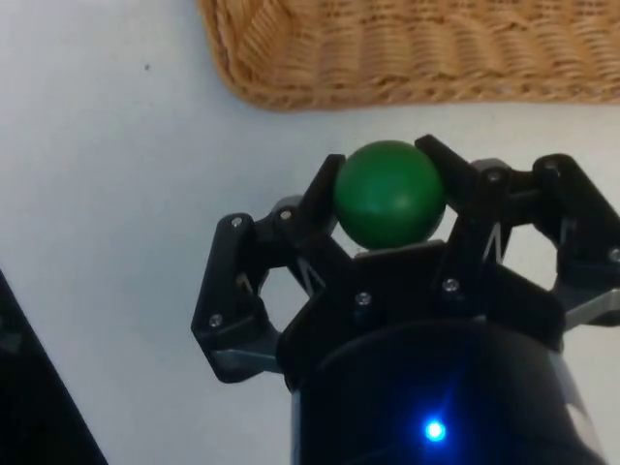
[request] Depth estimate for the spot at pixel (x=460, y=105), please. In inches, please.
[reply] Around 15.3 inches.
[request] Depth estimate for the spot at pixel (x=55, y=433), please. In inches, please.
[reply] Around 24.0 inches.
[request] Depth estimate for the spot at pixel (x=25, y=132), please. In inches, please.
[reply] Around 16.5 inches.
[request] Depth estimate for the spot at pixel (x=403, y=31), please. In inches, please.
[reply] Around 13.6 inches.
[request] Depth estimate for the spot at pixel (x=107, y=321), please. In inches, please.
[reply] Around 20.4 inches.
